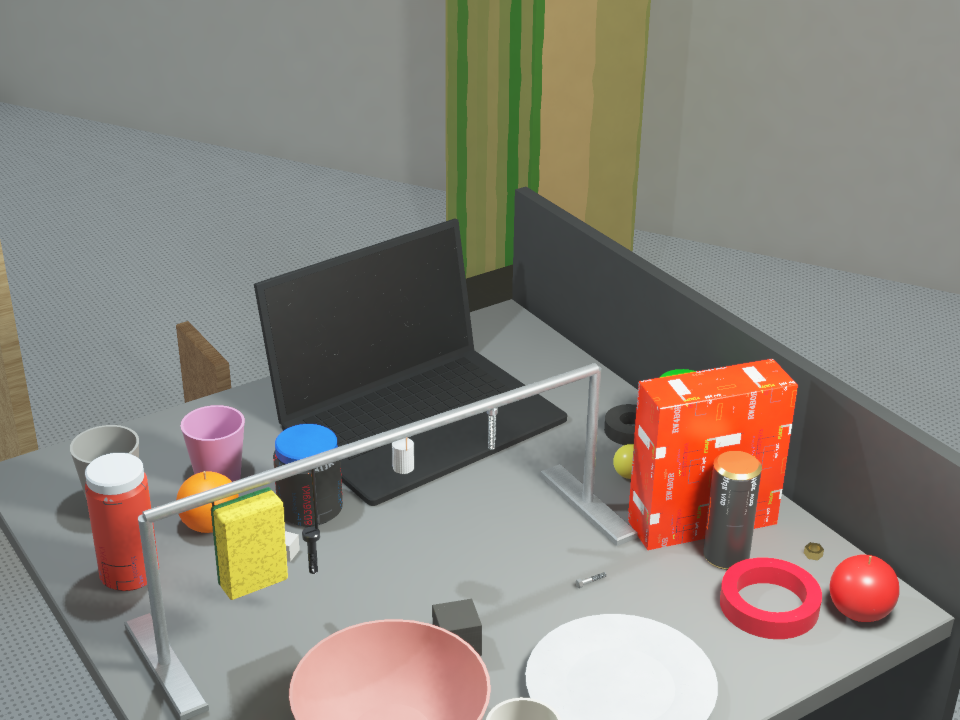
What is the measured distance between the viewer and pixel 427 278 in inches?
76.99

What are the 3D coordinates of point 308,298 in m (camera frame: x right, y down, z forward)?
(-0.220, -0.079, 1.849)

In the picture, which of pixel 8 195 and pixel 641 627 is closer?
pixel 641 627

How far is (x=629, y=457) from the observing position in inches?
69.66

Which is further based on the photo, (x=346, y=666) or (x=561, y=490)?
(x=561, y=490)

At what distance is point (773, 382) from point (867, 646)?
11.94 inches

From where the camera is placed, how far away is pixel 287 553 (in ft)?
5.404

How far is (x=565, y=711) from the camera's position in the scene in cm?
144.1

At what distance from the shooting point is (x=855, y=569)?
1548mm

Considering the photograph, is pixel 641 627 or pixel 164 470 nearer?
pixel 641 627

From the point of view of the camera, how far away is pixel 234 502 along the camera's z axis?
1.443 m

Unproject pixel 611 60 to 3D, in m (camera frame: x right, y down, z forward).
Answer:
(0.323, -0.736, 3.548)

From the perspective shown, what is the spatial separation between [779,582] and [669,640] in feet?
0.562

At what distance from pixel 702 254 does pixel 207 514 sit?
2.904m

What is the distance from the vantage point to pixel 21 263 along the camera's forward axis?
4.253 metres

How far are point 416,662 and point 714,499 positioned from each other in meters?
0.385

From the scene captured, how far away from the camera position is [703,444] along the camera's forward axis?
1.617m
